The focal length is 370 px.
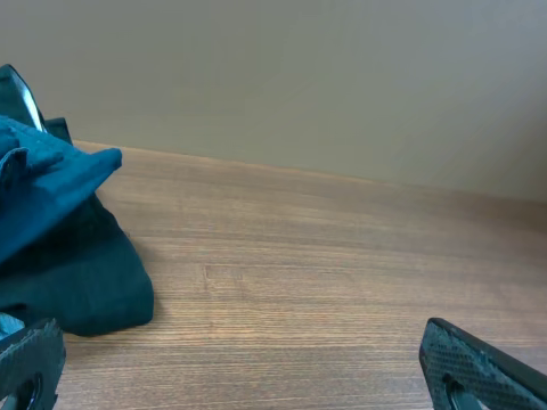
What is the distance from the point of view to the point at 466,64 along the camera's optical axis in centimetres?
63.4

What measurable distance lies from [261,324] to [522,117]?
672mm

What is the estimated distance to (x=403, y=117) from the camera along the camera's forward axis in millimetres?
667

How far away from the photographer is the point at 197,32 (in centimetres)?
51.2

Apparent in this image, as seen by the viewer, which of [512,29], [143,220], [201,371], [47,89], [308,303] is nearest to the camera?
[201,371]

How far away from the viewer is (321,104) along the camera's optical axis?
2.023 ft

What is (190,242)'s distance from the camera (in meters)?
0.409

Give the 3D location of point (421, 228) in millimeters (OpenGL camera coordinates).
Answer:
(229, -36, -595)

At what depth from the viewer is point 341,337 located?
1.135ft

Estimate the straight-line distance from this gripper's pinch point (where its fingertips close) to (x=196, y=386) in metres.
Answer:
0.201

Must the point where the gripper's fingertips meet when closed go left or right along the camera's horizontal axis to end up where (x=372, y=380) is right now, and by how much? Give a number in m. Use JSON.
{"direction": "right", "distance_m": 0.090}

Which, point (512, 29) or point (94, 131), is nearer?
point (94, 131)

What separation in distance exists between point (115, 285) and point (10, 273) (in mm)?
70

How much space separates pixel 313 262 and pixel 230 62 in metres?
0.319

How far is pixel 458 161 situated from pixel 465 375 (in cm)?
75.4

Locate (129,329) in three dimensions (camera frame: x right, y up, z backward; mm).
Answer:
(-116, -100, -288)

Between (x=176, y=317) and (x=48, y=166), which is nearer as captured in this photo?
(x=48, y=166)

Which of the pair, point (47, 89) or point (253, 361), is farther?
point (47, 89)

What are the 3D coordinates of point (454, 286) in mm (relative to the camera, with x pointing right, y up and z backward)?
(223, -101, -475)

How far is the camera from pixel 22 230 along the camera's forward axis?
0.773 ft

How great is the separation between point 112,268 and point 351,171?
51.5 cm

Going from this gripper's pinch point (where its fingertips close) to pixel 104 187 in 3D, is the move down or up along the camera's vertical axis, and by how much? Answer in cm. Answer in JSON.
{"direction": "up", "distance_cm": 5.6}

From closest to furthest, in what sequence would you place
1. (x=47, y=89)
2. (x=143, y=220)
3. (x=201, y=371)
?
(x=201, y=371), (x=143, y=220), (x=47, y=89)

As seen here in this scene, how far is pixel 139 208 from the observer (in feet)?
1.433

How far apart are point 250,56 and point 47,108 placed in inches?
12.20

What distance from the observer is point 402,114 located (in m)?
0.662

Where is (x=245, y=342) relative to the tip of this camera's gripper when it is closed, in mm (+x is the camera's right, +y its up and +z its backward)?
(-16, -82, -216)
